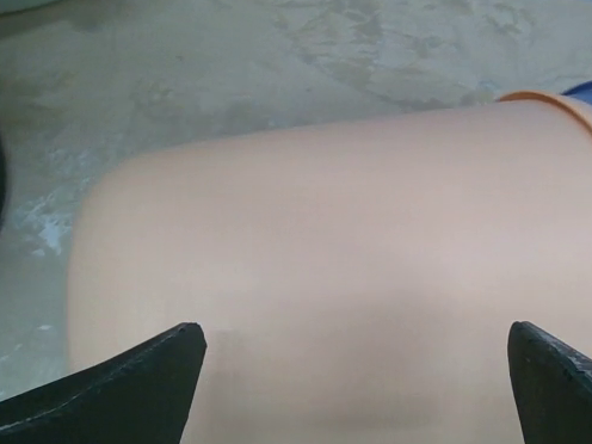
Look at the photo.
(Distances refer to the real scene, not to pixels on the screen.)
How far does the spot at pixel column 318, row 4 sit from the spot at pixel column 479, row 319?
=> 39.6 cm
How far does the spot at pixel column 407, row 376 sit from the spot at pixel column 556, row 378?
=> 7.0 cm
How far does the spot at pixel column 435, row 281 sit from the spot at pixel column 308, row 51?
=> 34.4 cm
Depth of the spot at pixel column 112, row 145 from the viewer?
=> 42.2 cm
